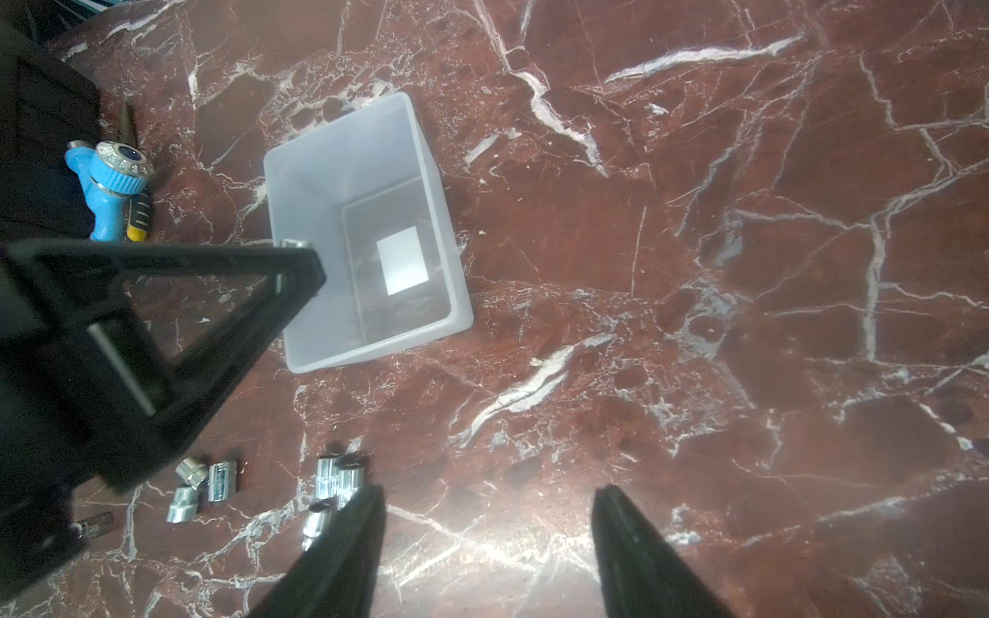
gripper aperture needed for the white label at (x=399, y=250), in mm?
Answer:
35 mm.
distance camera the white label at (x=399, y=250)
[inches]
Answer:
11.2 in.
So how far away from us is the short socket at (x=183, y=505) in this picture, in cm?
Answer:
27.5 cm.
